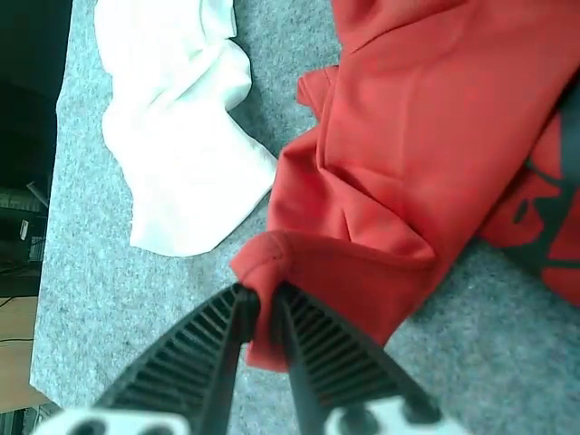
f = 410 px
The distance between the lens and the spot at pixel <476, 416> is 0.16 metres.
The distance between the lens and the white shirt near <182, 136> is 0.24 metres.
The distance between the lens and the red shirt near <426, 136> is 0.14 metres.
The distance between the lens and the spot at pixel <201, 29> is 0.25 metres.
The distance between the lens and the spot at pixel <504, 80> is 0.13 metres.
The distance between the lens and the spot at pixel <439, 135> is 0.14 metres.
